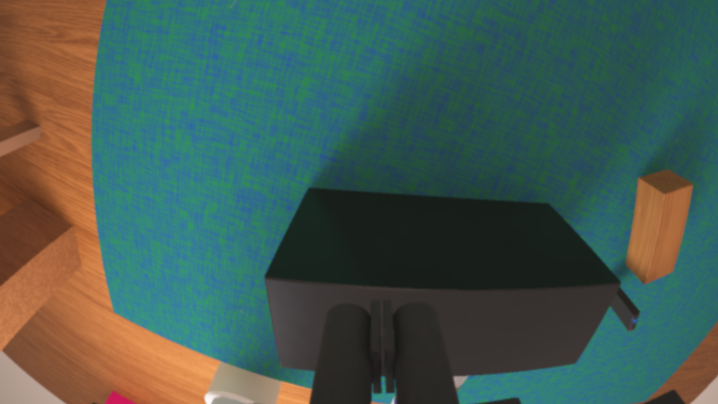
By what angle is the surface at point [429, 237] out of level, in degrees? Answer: 90
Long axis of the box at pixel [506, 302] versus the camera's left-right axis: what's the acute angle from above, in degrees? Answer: 3
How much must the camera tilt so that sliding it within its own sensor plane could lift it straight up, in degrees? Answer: 64
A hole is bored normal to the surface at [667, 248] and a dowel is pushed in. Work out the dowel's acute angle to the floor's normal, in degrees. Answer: 0
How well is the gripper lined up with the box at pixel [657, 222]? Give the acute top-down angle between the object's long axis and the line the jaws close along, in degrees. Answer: 78
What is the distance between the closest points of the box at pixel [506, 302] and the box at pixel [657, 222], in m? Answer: 0.092
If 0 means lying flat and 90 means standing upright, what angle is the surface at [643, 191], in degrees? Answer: 90
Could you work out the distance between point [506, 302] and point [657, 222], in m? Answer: 0.177
